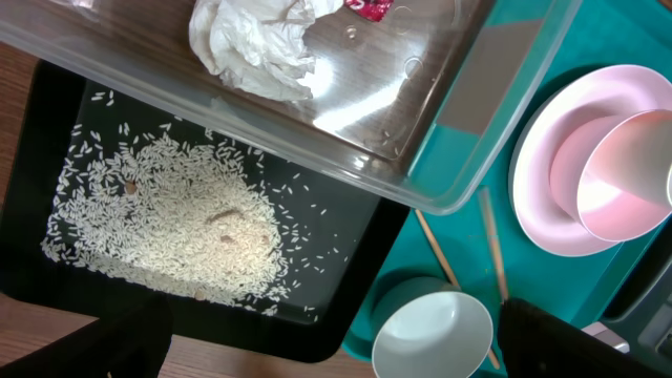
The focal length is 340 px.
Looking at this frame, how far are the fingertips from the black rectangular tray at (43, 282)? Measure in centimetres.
About 30 centimetres.
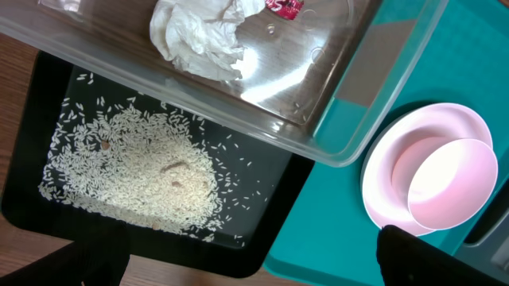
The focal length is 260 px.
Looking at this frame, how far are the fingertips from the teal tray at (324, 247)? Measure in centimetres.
About 31 centimetres.
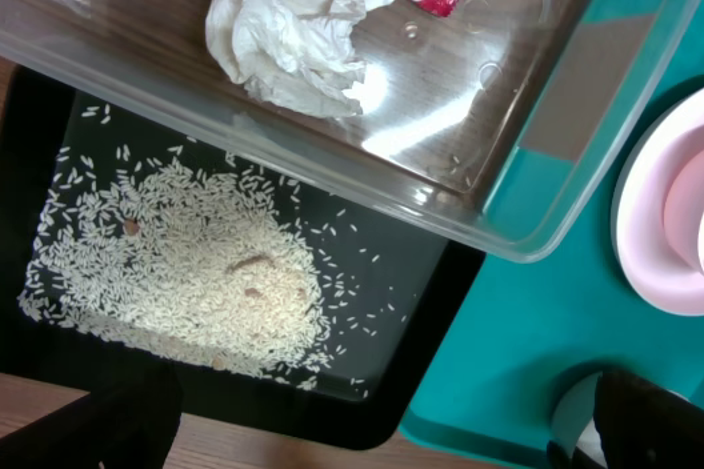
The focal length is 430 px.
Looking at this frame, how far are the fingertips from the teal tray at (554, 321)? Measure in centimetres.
About 29 centimetres.
